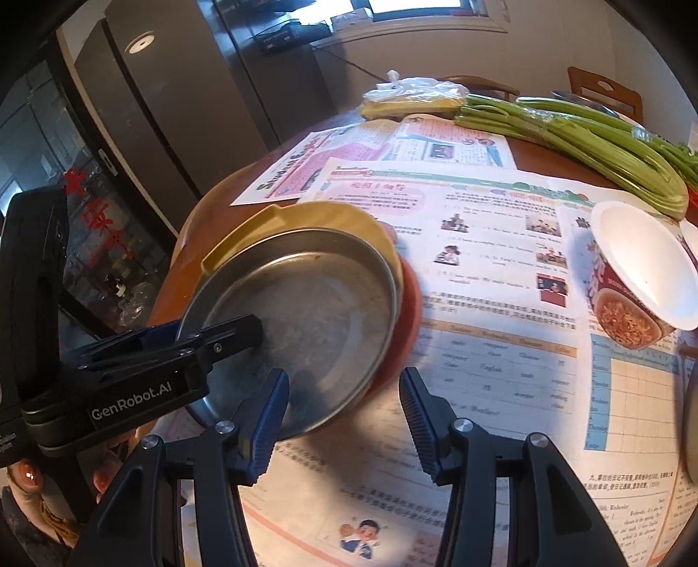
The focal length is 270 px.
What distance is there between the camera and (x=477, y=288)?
0.538ft

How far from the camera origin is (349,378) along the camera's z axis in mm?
124

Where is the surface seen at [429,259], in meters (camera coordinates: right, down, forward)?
(0.062, -0.034, 0.190)

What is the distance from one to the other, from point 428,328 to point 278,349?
90 millimetres

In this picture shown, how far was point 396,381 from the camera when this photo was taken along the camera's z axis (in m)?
0.145

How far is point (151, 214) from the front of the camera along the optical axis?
3.995ft

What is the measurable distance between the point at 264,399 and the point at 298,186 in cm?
29.6

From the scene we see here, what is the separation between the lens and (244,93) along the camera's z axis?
1.936ft

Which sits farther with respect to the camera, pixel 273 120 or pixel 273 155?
pixel 273 120

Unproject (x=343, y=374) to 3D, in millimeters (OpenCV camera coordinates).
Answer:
(-1, 33, 126)

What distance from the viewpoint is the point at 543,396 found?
0.111 m

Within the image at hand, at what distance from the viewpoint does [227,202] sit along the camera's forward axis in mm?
371

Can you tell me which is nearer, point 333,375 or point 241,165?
point 333,375

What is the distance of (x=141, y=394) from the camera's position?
0.067m

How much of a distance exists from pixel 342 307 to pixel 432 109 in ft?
1.402

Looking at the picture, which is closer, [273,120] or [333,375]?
[333,375]

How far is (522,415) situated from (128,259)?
1.826 metres
